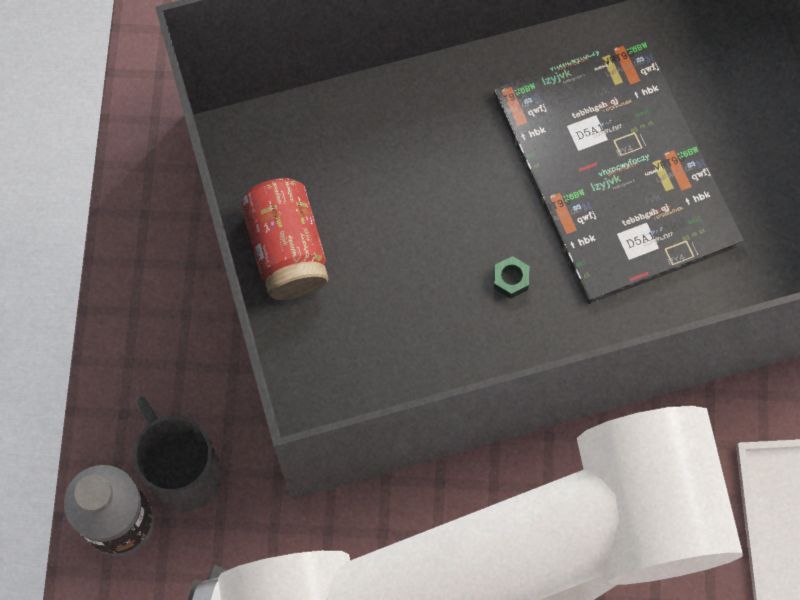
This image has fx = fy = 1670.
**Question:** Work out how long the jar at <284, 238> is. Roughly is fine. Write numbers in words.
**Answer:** Eleven centimetres

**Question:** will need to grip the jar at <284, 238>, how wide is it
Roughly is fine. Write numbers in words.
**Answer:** Six centimetres

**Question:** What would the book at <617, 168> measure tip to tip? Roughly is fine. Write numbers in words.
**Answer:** Twenty-three centimetres

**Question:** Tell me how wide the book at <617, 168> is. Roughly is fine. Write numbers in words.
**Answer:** Sixteen centimetres

